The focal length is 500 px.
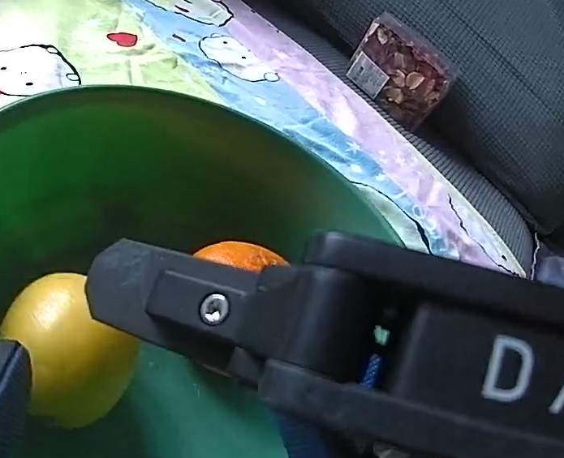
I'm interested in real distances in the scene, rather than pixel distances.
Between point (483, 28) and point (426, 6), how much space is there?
3.36 inches

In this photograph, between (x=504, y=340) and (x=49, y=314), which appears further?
(x=49, y=314)

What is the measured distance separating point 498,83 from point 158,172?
21.21 inches

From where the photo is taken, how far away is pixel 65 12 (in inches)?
14.38

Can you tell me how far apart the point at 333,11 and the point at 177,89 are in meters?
0.39

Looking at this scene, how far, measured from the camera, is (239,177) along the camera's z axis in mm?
254

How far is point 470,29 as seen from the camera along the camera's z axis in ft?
2.01

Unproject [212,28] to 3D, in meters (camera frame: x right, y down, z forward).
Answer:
(-0.068, -0.218, 0.508)

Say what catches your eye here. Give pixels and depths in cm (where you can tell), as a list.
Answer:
- snack packet [398, 76]: 59.1 cm
- orange [239, 254]
- bowl [72, 149]: 20.7 cm

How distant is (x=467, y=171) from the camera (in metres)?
0.63

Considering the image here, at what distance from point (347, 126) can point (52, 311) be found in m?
0.41

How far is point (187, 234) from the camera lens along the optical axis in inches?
10.27

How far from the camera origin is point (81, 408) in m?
0.14

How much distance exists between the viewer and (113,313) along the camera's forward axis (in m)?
0.09

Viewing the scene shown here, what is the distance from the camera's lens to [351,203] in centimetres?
24.2

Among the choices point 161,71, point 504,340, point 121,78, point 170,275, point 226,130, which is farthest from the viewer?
point 161,71

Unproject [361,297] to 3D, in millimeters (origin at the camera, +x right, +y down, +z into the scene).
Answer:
(8, 7, 51)

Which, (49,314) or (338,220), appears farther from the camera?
(338,220)
